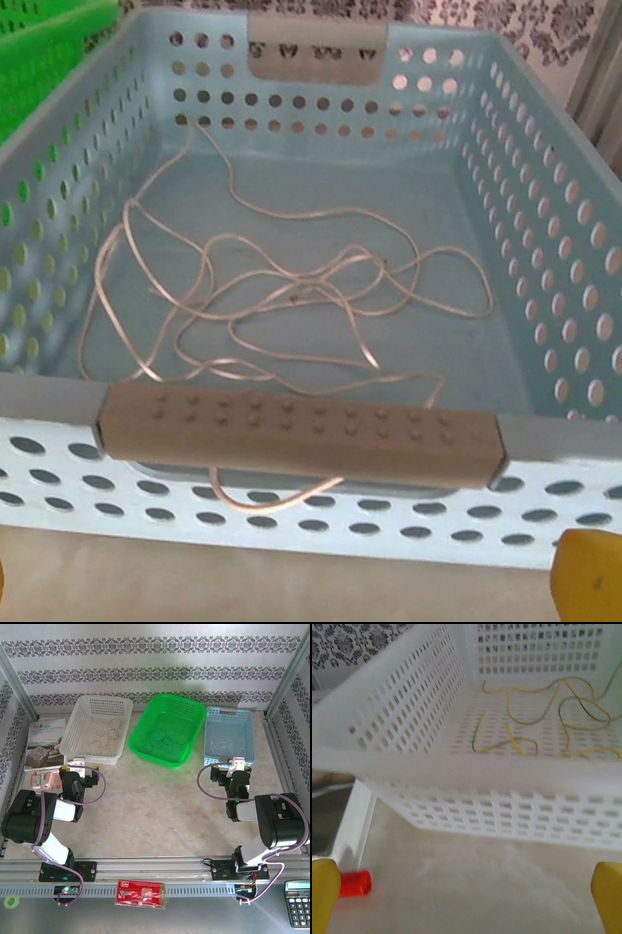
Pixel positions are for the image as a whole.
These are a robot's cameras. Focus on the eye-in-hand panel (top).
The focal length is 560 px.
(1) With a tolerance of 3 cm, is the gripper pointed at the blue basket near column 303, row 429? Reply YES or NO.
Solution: YES.
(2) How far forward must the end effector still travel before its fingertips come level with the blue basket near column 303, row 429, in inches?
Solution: 0.8 in.
